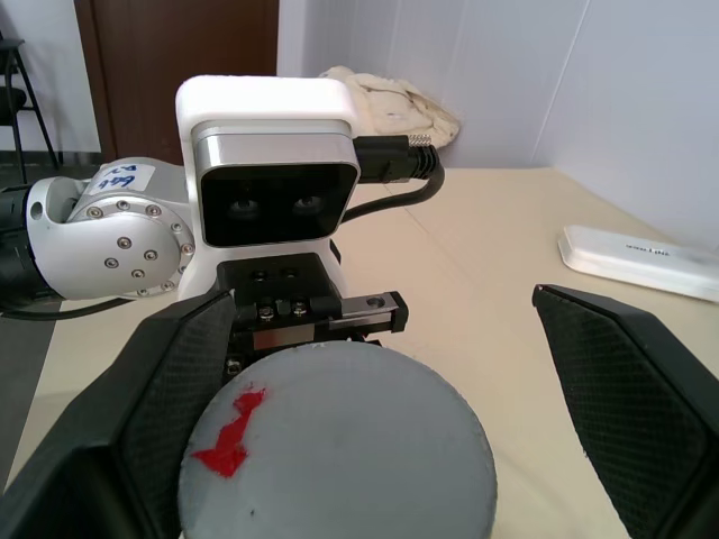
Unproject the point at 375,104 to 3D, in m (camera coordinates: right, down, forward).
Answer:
(0.070, -0.426, 1.149)

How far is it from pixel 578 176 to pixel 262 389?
865 mm

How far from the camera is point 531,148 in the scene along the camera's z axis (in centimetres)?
88.9

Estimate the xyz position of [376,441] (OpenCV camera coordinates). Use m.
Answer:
(0.004, 0.027, 0.071)

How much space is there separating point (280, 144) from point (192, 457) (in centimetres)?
7.5

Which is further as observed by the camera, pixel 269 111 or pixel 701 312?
pixel 701 312

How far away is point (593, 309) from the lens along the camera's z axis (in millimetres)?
80

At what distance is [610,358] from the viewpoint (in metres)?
0.074

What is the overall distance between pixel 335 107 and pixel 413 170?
0.043 m

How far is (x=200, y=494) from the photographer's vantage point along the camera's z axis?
6.5cm

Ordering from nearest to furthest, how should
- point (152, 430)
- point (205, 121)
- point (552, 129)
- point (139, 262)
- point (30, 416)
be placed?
1. point (152, 430)
2. point (205, 121)
3. point (139, 262)
4. point (30, 416)
5. point (552, 129)

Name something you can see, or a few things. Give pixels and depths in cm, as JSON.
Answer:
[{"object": "grey lid", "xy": [337, 450], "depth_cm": 6.9}]

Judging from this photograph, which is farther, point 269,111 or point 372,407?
point 269,111

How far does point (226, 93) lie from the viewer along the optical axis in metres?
0.112

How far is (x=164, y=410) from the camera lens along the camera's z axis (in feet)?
0.213

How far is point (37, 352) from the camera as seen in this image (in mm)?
327

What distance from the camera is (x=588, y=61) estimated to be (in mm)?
761

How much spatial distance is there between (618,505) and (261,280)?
115mm
